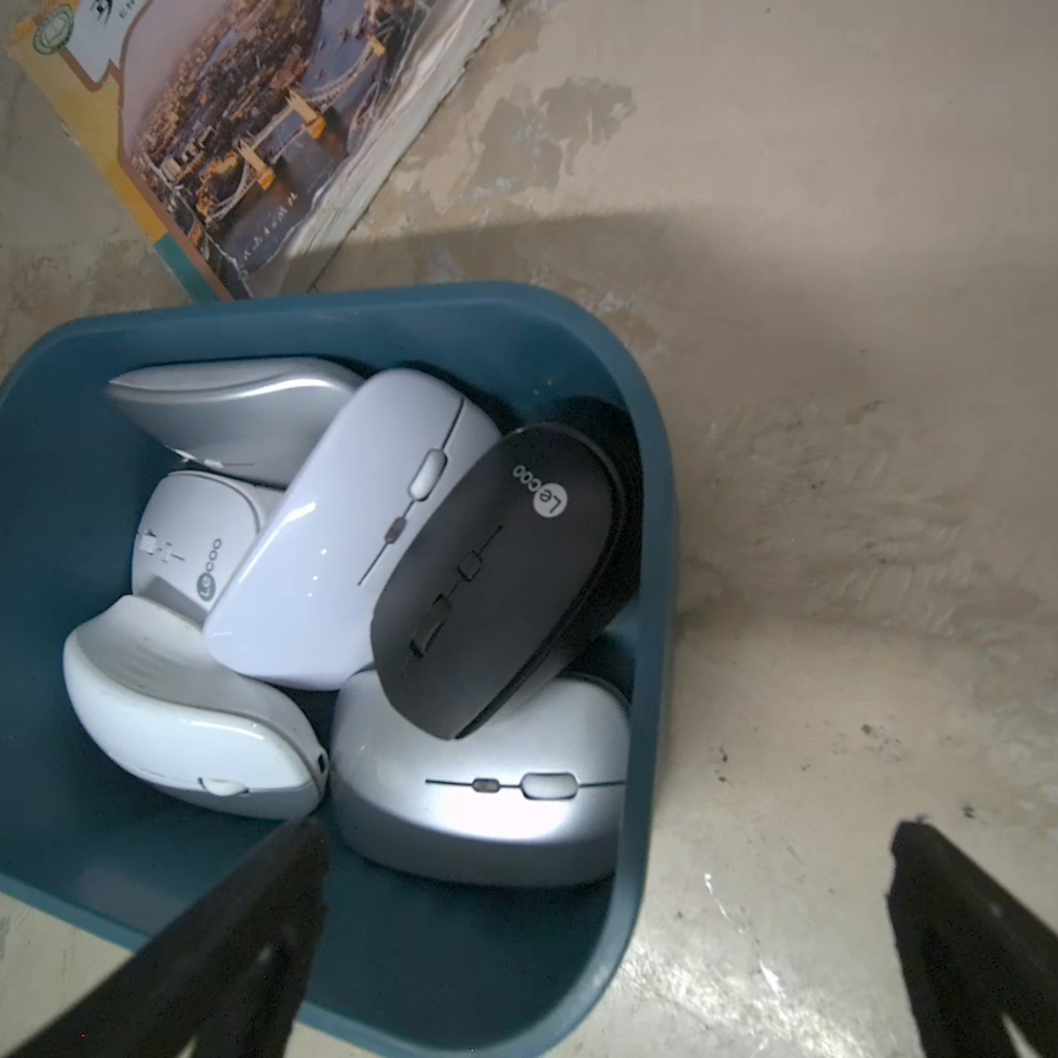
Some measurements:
Operator: I'm about to grab the black mouse near x=513, y=578. How wide is it in cm? A rough figure will do. Answer in a sentence.
Robot: The true width of the black mouse near x=513, y=578 is 6 cm.
Operator: Give me a length estimate for the black mouse near x=513, y=578. In cm, please. A rough figure will do. Answer in a sentence.
Robot: The true length of the black mouse near x=513, y=578, not its pixel size, is 9 cm.
Operator: Which sits closer to the camera, the curved white mouse near x=207, y=512 or the silver mouse near x=495, y=806, in this frame? Answer in a sentence.
Robot: Out of the curved white mouse near x=207, y=512 and the silver mouse near x=495, y=806, closest to the camera is the silver mouse.
